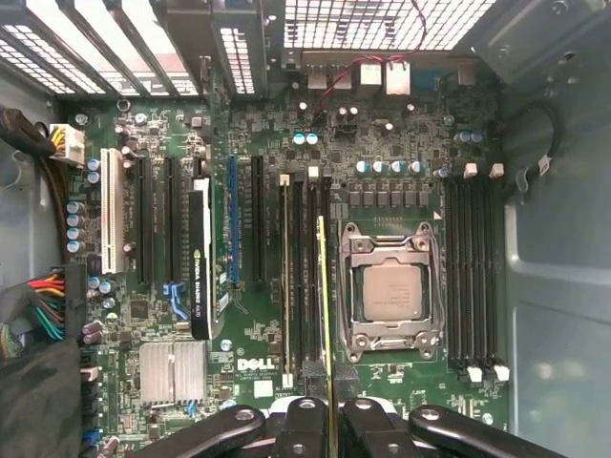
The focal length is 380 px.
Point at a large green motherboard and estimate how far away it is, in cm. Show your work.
Location: (364, 164)
Opposite edges: (91, 280), (501, 252)
Apparent span = sqrt((501 - 91)**2 + (280 - 252)**2) = 411 px
Actual span ~ 30.0 cm
Depth = focal length * actual span / apparent span = 380 * 30.0 / 411 = 27.7 cm
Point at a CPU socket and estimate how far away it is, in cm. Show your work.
Location: (389, 288)
Opposite edges: (387, 236), (392, 349)
Apparent span = sqrt((392 - 387)**2 + (349 - 236)**2) = 113 px
Actual span ~ 8.3 cm
Depth = focal length * actual span / apparent span = 380 * 8.3 / 113 = 27.9 cm
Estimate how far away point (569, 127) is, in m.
0.226
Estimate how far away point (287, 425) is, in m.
0.096
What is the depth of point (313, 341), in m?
0.274
